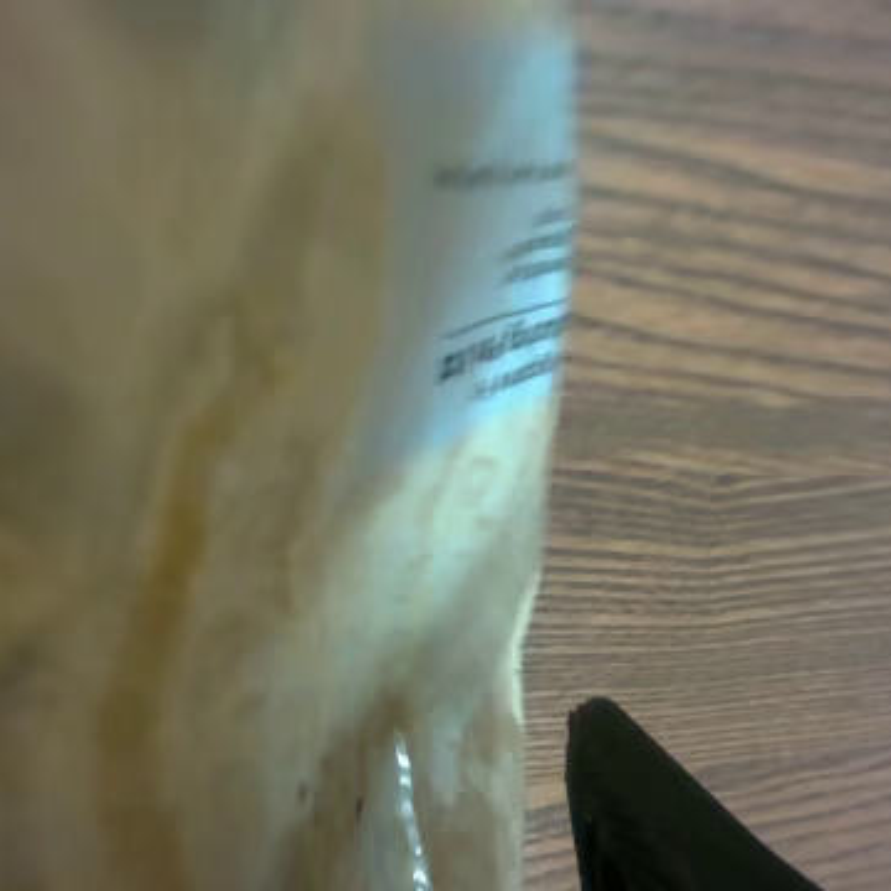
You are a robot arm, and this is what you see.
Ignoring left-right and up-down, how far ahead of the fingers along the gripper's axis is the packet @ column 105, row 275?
Looks like 6.4 cm.
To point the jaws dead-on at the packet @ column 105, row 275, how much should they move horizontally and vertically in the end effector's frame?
It's 5.5 cm left and 4.0 cm up in the gripper's frame.
